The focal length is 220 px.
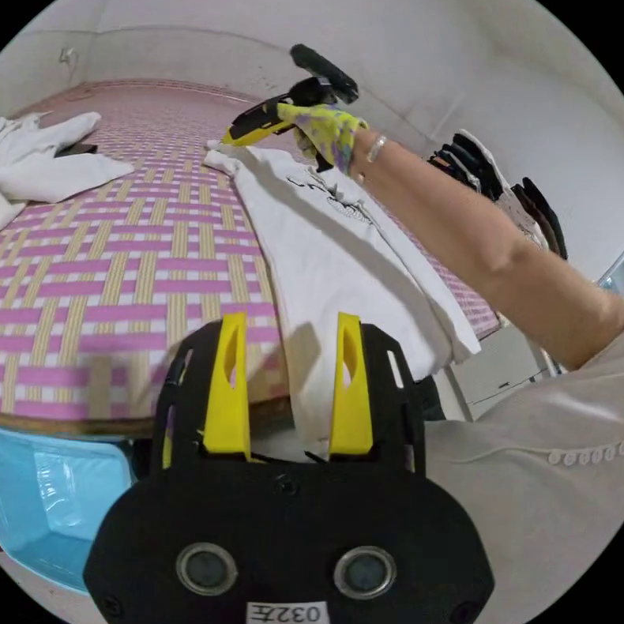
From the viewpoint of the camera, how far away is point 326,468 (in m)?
0.050

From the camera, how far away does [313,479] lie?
1.86 inches

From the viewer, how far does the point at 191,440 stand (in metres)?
0.057

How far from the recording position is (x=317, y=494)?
4.4 centimetres

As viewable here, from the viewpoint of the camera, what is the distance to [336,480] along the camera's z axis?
0.047 m

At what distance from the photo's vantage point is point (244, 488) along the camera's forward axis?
0.142ft

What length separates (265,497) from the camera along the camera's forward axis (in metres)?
0.042

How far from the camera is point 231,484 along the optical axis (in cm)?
4.4

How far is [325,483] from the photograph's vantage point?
4.7 cm
